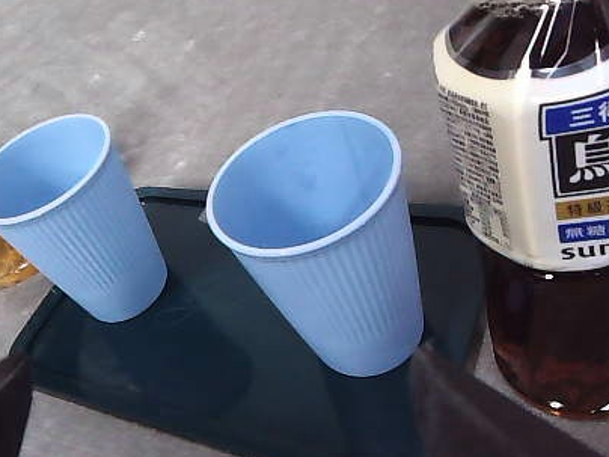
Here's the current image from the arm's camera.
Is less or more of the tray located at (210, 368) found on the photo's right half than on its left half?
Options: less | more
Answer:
less
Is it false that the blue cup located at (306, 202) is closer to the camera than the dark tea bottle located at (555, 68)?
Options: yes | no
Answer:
yes
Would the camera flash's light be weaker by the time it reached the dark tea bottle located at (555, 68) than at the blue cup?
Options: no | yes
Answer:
no
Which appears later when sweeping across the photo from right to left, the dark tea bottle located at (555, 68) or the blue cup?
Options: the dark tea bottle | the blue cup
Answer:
the blue cup
